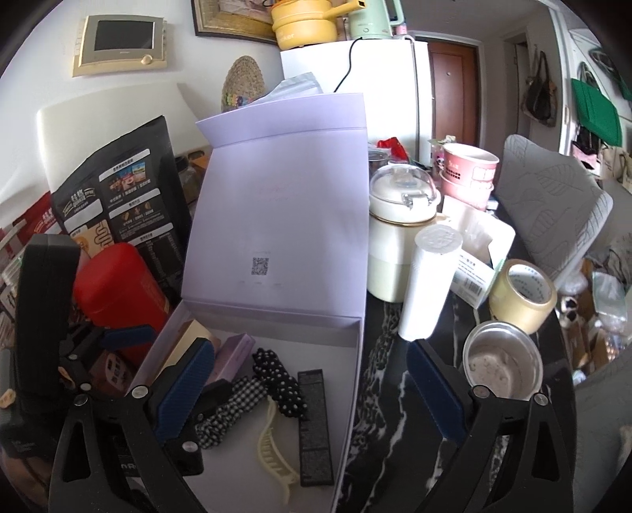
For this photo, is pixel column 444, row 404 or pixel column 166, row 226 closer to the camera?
pixel column 444, row 404
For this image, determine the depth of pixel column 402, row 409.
approximately 20.0 cm
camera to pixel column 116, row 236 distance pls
approximately 24.6 cm
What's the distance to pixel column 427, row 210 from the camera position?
approximately 21.4 cm
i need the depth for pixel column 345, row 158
approximately 25.4 cm
